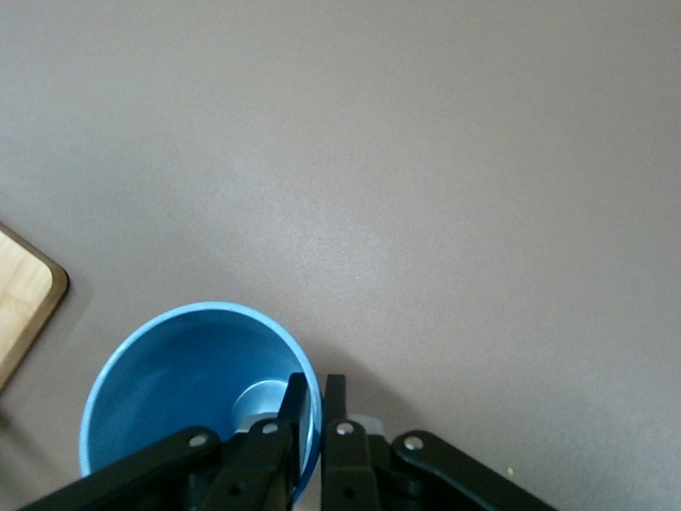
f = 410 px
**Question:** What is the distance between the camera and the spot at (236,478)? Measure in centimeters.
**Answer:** Seen from the camera, the spot at (236,478) lies at a depth of 9.3 centimetres.

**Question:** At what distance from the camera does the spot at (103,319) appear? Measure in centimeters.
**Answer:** The spot at (103,319) appears at a camera distance of 25.9 centimetres.

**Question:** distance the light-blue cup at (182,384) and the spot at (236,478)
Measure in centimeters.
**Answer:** In the real scene, the light-blue cup at (182,384) and the spot at (236,478) are separated by 9.8 centimetres, point to point.

